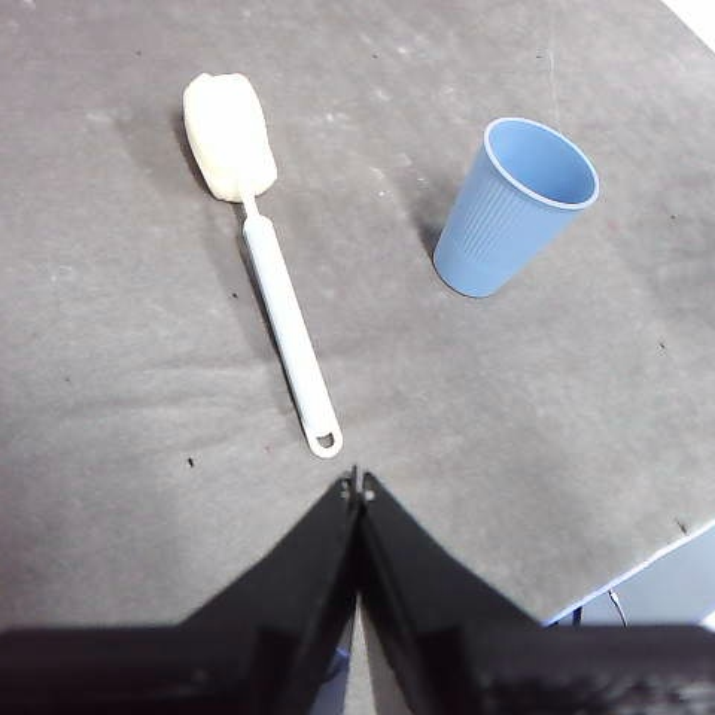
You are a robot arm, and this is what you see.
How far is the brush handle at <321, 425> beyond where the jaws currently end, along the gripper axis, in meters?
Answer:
About 0.232 meters along the axis.
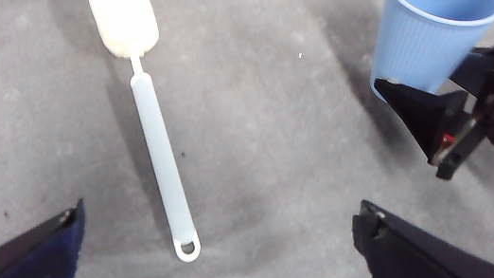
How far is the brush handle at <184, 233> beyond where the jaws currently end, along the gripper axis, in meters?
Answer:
About 0.174 meters along the axis.
